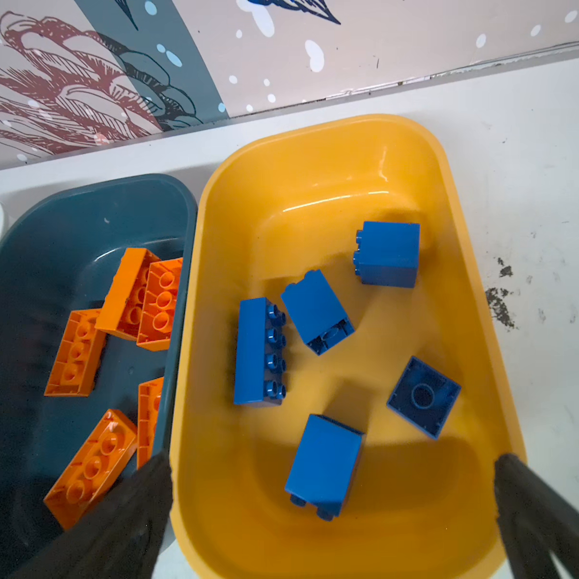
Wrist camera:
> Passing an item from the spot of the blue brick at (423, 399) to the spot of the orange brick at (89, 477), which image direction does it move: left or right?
left
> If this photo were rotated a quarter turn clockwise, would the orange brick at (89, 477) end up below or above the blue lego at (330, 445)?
above
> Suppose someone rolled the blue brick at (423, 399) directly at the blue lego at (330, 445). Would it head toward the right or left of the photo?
left
